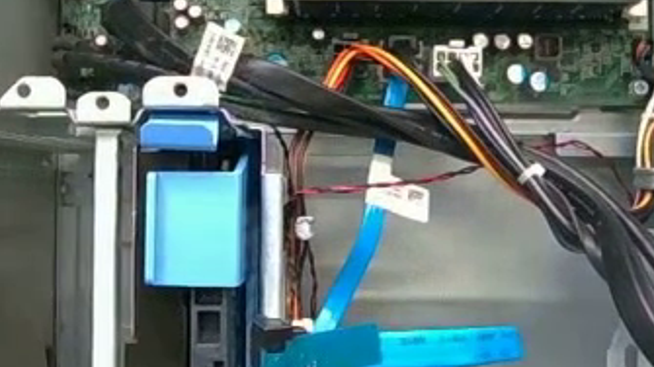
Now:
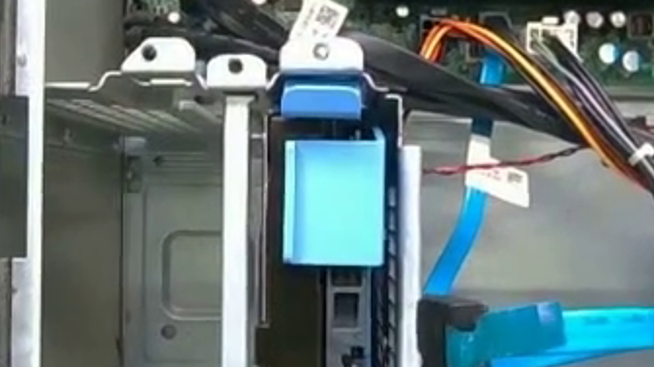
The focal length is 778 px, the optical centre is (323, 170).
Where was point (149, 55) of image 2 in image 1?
[23, 92]
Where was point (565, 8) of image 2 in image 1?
[474, 31]
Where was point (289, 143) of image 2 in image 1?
[151, 174]
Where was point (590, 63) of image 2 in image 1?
[500, 83]
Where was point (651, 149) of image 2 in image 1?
[540, 168]
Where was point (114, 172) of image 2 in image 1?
[46, 187]
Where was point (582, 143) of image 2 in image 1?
[478, 162]
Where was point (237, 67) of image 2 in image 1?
[104, 103]
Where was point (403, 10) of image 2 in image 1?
[319, 33]
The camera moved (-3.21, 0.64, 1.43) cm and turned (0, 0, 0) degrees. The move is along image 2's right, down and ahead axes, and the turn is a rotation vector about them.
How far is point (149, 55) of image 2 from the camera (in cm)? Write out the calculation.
In image 1: (23, 92)
Lens distortion: small
Without the rotation = (23, 92) rotated by (0, 0, 0) degrees = (23, 92)
Shift in x = 23 - 149 = -126 px
Pixels from centre = 23 - 323 = -300 px
Depth = (focal length * move right - pixels from centre * move ahead) / shift = (778 * (-3.21) - (-300) * 1.43) / (-126) = (-2497.38 - (-429)) / (-126) = -2068.38 / (-126) = 16.4 cm
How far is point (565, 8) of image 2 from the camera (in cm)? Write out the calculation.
In image 1: (474, 31)
Lens distortion: small
Without the rotation = (474, 31) rotated by (0, 0, 0) degrees = (474, 31)
Shift in x = 474 - 565 = -91 px
Pixels from centre = 474 - 323 = 151 px
Depth = (focal length * move right - pixels from centre * move ahead) / shift = (778 * (-3.21) - 151 * 1.43) / (-91) = (-2497.38 - 215.93) / (-91) = -2713.31 / (-91) = 29.8 cm
